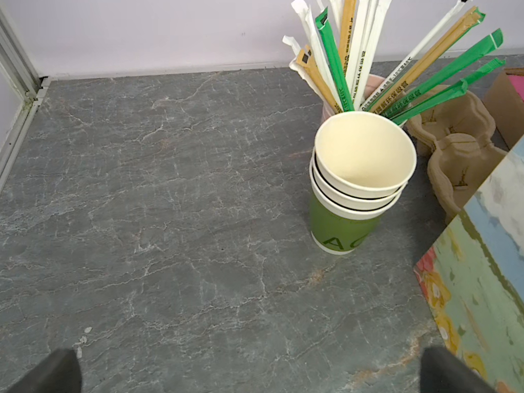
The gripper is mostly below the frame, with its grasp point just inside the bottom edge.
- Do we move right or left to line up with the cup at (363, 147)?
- right
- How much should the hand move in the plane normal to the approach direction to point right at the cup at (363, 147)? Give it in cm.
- right: 12.8 cm, then down: 4.7 cm
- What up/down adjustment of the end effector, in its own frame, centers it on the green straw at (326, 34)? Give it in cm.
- up: 5.5 cm
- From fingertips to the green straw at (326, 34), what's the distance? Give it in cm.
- 26.7 cm
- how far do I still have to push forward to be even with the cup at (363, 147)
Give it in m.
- 0.263 m
